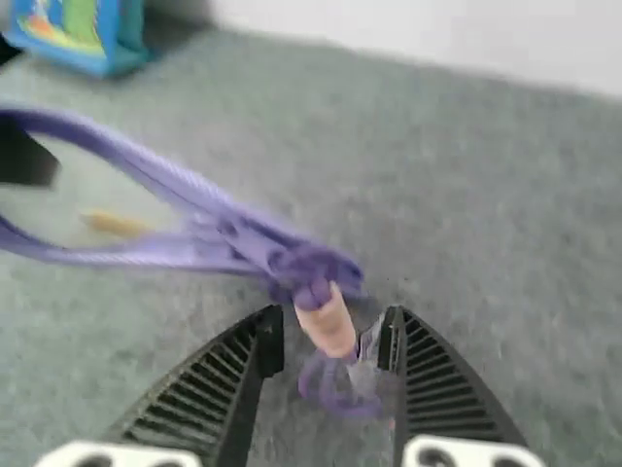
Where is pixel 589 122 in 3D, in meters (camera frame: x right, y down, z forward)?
(0.240, -0.100, 0.392)

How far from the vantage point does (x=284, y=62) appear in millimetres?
501

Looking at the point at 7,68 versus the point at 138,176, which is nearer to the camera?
the point at 138,176

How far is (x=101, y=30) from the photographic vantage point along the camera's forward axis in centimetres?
49.2

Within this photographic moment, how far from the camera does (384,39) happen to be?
484mm

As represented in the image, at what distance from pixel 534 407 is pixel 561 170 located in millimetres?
200

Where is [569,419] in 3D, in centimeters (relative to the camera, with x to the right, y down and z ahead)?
(13.9, 10.4, 24.6)

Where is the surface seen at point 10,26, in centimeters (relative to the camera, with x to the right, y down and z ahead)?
(-39.0, -26.1, 54.6)

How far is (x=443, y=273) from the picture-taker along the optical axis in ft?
1.02

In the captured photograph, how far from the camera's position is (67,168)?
420 millimetres

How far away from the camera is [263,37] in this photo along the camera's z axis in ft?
1.78

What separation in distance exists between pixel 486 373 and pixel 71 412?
258 mm

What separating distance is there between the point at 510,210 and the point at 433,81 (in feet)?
0.59

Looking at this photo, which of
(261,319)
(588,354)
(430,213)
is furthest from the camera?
(430,213)

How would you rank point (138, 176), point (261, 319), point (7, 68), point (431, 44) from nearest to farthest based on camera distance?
point (261, 319)
point (138, 176)
point (431, 44)
point (7, 68)

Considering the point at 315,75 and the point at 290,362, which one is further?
the point at 315,75

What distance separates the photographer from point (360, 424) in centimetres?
25.5

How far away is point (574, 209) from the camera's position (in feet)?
1.10

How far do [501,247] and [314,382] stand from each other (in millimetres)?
166

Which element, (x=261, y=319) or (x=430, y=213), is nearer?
(x=261, y=319)

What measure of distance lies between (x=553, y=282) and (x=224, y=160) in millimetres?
288

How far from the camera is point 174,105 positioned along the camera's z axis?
1.540 ft

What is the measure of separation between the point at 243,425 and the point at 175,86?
47.3cm
